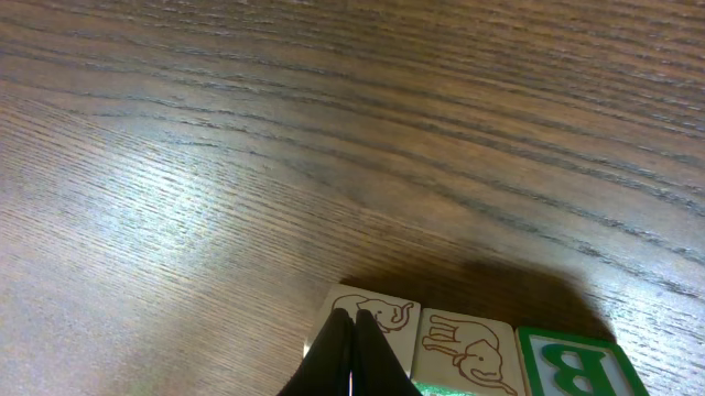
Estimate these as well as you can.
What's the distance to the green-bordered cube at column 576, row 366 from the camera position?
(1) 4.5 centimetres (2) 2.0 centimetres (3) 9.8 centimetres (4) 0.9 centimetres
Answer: (3)
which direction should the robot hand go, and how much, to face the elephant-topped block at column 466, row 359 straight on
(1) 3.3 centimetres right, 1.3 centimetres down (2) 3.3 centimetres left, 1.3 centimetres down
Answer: (1)
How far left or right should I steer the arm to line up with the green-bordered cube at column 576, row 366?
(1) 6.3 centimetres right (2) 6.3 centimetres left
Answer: (1)
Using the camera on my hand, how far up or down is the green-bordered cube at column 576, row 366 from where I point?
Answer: 1.3 centimetres down
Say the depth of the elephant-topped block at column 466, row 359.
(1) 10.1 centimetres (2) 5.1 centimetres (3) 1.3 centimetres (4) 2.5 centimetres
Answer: (1)
